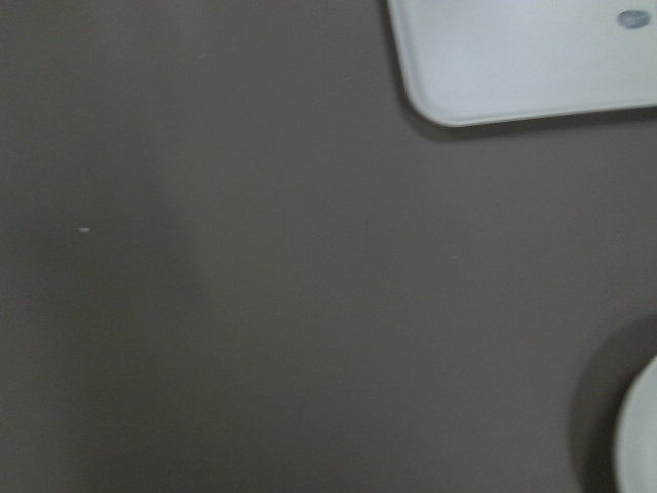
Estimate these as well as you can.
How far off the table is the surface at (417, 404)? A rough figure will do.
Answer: 0 cm
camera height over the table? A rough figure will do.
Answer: 35 cm
